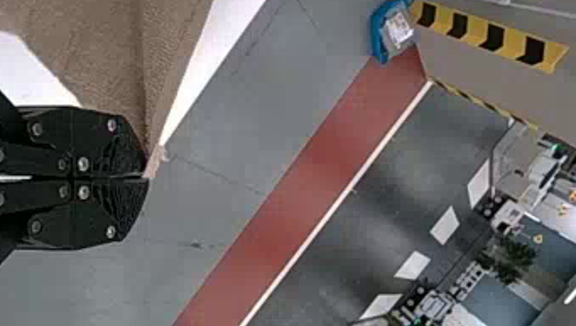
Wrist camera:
Relative to the spot at pixel (x=191, y=296), the spot at pixel (x=489, y=220) is further back by 6.8 meters.
From the lens, the spot at pixel (x=394, y=117) is about 2.8 meters away.
The z-distance from the camera to the spot at pixel (x=335, y=178) is 2.7 meters.
